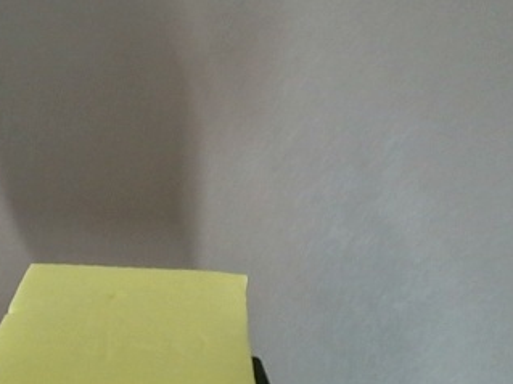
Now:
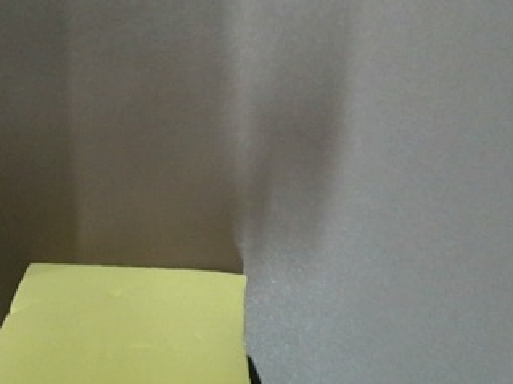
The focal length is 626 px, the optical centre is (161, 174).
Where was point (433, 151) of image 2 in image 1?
[338, 346]
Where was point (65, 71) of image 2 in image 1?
hidden
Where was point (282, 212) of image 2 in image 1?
out of view
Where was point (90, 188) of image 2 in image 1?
out of view
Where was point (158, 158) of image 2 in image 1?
out of view
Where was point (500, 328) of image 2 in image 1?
out of view
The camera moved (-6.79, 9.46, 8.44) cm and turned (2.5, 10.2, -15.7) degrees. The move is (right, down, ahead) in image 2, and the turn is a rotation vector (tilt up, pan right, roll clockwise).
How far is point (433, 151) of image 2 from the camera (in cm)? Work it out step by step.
In image 1: (338, 346)
Lens distortion: small
Corrected for the turn = (338, 346) rotated by (-2.5, -10.2, 15.7) degrees = (170, 397)
Shift in x = 170 - 433 = -263 px
Pixels from centre = 170 - 161 = 9 px
Depth = (focal length * move right - pixels from centre * move ahead) / shift = (626 * (-6.79) - 9 * 8.44) / (-263) = (-4250.54 - 75.96) / (-263) = -4326.5 / (-263) = 16.5 cm
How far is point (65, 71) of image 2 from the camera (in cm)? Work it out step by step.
In image 1: hidden, so can't triangulate
Depth by eye ≈ 15.9 cm
